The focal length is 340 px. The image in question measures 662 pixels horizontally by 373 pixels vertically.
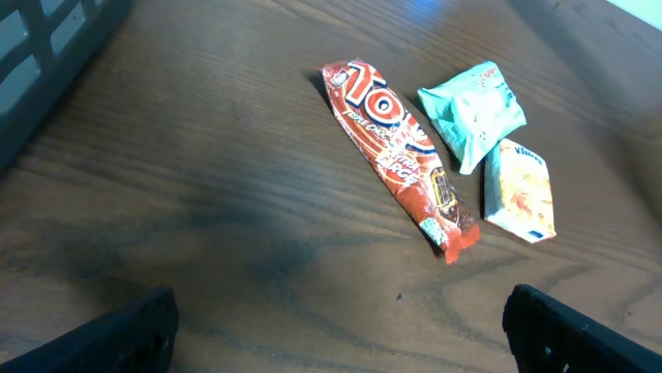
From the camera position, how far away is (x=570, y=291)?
27.9 centimetres

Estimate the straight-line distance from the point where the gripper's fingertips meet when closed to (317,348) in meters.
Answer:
0.102

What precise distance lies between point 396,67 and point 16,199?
0.276 metres

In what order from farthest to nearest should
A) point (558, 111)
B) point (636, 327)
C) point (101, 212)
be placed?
1. point (558, 111)
2. point (636, 327)
3. point (101, 212)

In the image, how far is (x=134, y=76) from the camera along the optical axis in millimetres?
201

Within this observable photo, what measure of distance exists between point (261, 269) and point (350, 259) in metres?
0.056

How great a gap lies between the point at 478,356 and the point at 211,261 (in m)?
0.181

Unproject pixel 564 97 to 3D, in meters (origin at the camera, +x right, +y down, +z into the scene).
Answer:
(0.283, -0.109, 0.407)

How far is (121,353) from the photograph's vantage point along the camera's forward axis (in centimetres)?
7.3

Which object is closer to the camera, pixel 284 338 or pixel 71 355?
pixel 71 355

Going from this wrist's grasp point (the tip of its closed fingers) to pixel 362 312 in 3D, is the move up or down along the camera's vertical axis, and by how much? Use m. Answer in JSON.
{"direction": "down", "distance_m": 0.041}

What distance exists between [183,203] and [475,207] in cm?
21.7

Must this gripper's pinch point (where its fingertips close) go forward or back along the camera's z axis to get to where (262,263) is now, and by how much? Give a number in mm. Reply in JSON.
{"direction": "forward", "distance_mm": 93}

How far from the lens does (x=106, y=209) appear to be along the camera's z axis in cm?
16.8

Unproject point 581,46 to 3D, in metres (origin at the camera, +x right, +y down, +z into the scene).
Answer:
(0.371, -0.210, 0.495)

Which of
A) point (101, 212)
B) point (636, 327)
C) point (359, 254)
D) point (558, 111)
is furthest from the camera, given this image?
point (558, 111)

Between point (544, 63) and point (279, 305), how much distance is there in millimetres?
442

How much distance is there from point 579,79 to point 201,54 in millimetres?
478

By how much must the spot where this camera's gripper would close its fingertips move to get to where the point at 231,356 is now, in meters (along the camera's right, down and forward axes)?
(-0.049, 0.050, 0.069)

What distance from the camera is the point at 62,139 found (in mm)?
172

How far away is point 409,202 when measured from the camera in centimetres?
23.4

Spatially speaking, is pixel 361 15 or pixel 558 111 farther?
pixel 558 111

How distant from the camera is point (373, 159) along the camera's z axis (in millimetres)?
239

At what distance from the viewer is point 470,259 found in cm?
24.9

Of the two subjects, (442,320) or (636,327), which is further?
(636,327)

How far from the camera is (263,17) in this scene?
26.1 cm

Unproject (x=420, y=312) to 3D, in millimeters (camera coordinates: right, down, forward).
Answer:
(56, 80, 215)
